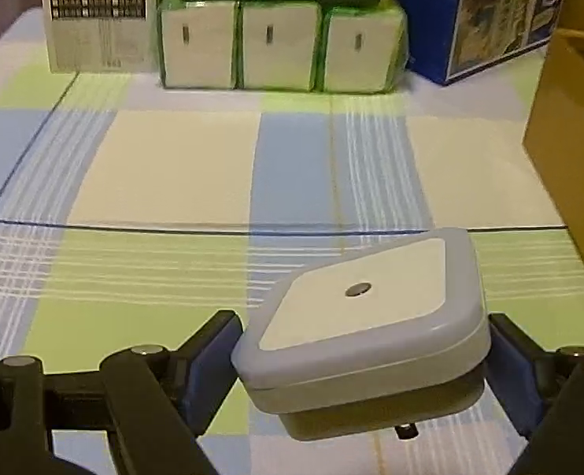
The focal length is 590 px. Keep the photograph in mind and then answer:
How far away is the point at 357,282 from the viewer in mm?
149

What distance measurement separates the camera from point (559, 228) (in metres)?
0.464

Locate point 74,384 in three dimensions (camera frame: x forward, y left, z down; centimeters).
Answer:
(9.9, 4.0, 2.7)

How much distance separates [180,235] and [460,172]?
0.255 meters

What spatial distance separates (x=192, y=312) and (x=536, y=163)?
0.345 meters

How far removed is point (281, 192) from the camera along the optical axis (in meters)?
0.485

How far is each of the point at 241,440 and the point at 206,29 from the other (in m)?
0.404

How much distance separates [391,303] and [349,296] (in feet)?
0.047

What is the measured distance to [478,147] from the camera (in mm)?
548

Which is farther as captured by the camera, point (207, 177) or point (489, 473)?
point (207, 177)

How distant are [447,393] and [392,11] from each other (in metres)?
0.511

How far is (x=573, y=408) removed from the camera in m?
0.079

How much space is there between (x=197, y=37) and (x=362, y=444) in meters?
0.422

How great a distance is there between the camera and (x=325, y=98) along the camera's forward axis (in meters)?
0.603

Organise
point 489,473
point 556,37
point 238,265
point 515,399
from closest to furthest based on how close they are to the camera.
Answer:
point 515,399, point 489,473, point 238,265, point 556,37

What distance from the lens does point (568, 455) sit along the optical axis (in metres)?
0.066

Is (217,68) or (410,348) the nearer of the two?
(410,348)

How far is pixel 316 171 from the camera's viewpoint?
51.1cm

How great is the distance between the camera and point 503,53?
0.683 m

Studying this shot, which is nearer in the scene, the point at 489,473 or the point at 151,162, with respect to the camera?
the point at 489,473

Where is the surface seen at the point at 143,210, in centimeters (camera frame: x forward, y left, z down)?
(46.0, 11.9, -2.0)

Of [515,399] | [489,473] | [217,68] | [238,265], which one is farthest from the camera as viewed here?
[217,68]

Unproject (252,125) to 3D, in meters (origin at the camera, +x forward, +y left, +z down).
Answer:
(0.557, 0.039, -0.107)
